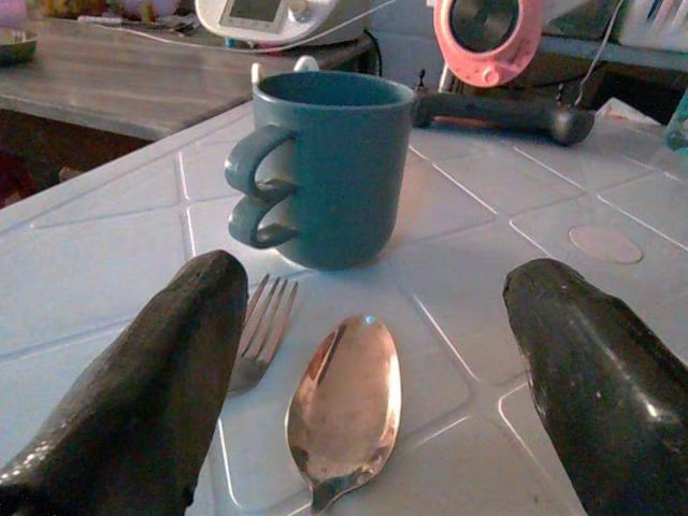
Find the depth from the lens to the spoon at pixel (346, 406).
16 cm
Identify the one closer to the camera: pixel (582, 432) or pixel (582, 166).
pixel (582, 432)
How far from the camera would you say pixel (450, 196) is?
33 cm
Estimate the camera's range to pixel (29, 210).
27 cm
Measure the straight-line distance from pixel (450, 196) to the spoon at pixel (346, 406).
21 cm
